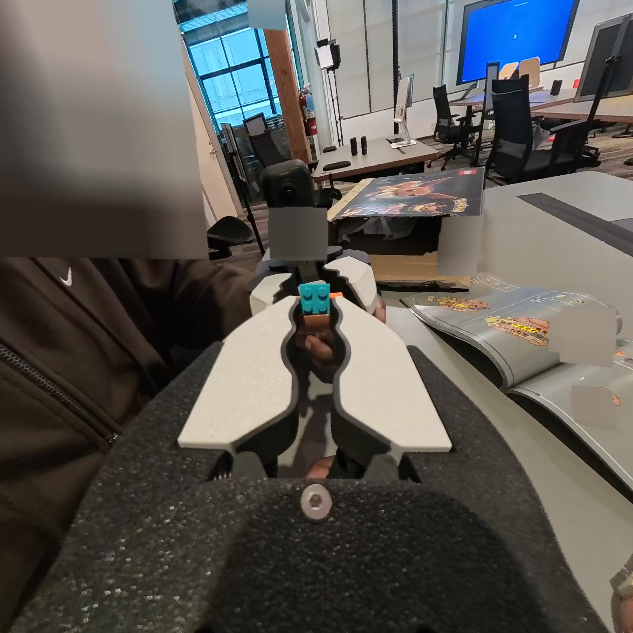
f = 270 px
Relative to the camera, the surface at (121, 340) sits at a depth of 0.271 meters.
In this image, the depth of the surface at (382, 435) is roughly 0.066 meters.
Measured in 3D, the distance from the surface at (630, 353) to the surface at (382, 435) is 0.297 meters.
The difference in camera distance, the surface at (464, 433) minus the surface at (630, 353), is -0.159 meters.
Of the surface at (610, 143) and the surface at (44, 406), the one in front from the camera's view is the surface at (44, 406).
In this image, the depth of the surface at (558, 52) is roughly 4.220 meters.
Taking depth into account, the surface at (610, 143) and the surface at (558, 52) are 2.158 meters apart.
